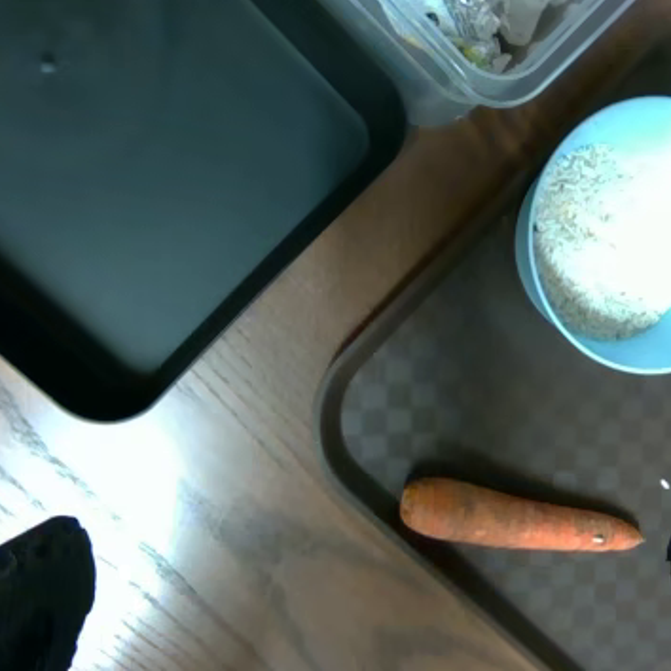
What's the image-vertical offset of the light blue cup at (666, 131) from the gripper's line in the wrist camera? Measure in centimeters. -> Up by 3.0 cm
Operator question: is the light blue cup at (666, 131) on the right of the gripper? Return a boolean. -> True
How far should the hand move laterally to line up with the small orange carrot at (452, 510)? Measure in centimeters. -> Right by 3.4 cm
The small orange carrot at (452, 510): still ahead of the fingertips after they advance 30 cm in the direction they face? Return a boolean. -> False
